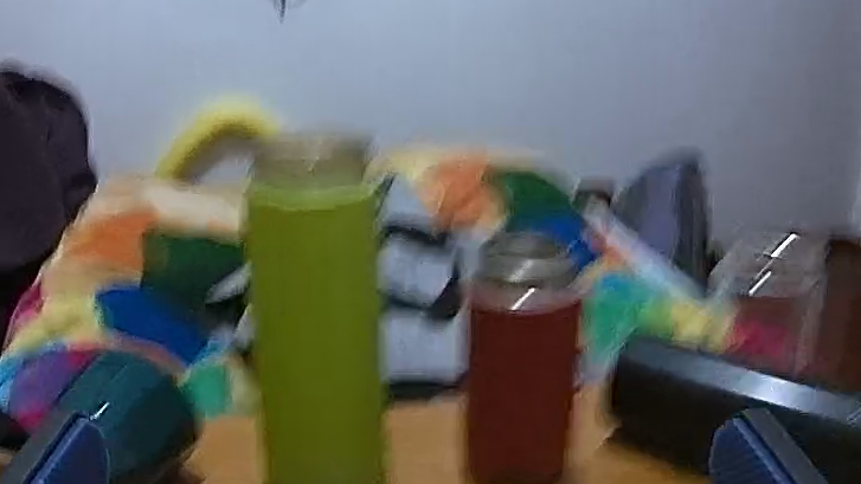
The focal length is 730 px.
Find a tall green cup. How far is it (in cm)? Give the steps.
Location: (308, 195)
Endpoints: (253, 329), (379, 324)
Size in pixels = √((379 - 253)² + (329 - 324)²) = 126 px
Actual size ≈ 5.7 cm
Depth = focal length × actual size / size in pixels = 730 × 5.7 / 126 = 33.0 cm
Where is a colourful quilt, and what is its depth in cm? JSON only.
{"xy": [145, 270], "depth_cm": 84.2}
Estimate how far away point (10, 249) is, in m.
0.860
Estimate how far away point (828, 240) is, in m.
2.412
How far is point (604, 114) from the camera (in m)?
2.053
